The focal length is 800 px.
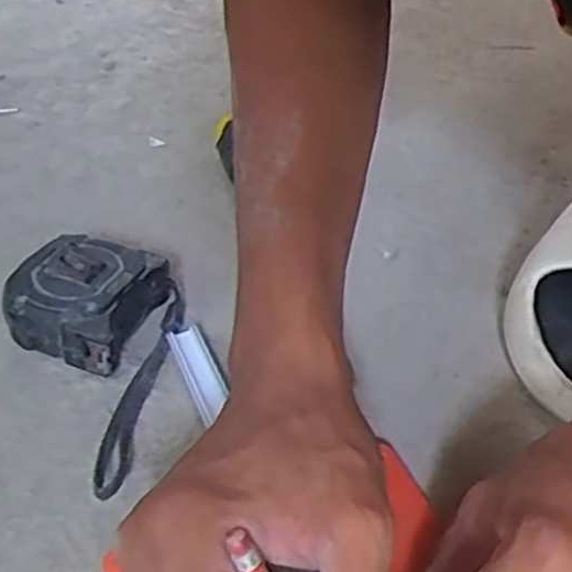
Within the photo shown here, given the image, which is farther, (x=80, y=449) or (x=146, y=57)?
(x=146, y=57)

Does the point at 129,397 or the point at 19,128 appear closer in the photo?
the point at 129,397

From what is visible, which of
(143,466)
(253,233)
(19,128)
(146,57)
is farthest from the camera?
(146,57)

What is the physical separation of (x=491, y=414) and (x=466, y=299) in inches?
3.30

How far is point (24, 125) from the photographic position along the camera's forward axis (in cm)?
61.0

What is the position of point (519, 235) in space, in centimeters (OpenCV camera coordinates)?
(14.4, -3.1, 48.1)

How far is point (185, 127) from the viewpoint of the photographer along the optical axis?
595 millimetres

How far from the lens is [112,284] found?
0.399 m

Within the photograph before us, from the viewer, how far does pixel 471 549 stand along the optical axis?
0.923 ft

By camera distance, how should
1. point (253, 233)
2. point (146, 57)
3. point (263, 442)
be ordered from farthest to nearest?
point (146, 57) → point (253, 233) → point (263, 442)

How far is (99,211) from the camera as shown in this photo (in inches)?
20.25

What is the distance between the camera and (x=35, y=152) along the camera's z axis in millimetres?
572

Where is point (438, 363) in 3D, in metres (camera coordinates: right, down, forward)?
(0.076, 0.039, 0.399)

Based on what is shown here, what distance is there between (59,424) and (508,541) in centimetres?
21.4

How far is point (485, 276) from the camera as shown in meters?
0.458

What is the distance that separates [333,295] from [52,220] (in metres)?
0.264

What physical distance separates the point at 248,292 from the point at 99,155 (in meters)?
0.286

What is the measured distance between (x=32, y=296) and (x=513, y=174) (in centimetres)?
31.9

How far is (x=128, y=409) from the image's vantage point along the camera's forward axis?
0.377 m

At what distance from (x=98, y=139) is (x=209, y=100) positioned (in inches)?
3.61

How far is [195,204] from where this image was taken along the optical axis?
0.513 metres

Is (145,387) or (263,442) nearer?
(263,442)

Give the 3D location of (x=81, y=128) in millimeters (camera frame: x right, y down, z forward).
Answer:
(-151, -118, 599)
